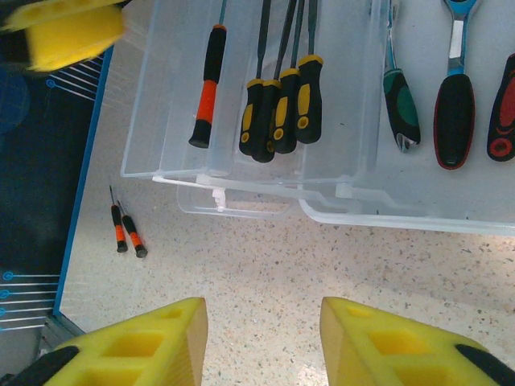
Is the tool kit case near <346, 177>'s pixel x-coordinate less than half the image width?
No
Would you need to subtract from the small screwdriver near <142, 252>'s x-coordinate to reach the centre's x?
No
